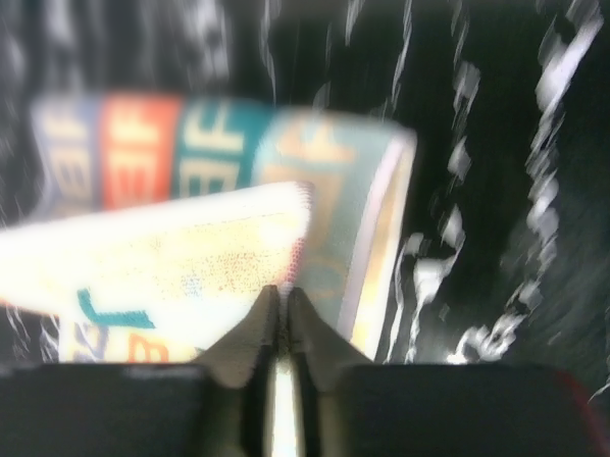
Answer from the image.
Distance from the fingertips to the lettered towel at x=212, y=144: 119 millimetres.
